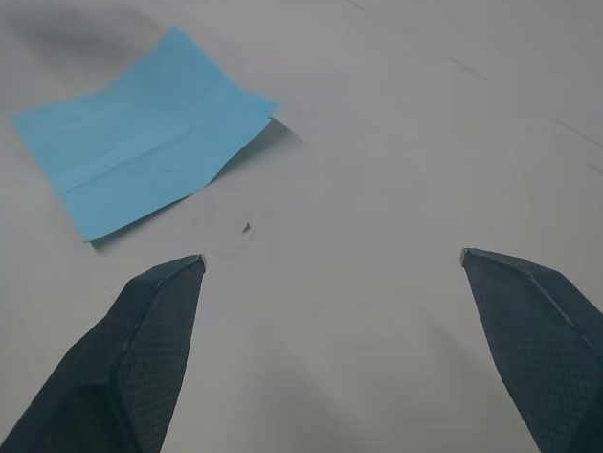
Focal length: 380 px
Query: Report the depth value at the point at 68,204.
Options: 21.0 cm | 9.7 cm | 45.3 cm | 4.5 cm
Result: 21.0 cm
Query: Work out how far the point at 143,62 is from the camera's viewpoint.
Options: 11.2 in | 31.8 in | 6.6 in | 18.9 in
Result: 11.2 in
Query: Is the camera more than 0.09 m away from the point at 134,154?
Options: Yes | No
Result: Yes
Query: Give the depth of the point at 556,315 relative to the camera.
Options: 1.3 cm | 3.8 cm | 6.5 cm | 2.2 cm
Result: 6.5 cm
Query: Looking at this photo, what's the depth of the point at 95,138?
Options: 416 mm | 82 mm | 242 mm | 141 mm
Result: 242 mm
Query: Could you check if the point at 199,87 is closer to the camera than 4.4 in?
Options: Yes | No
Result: No
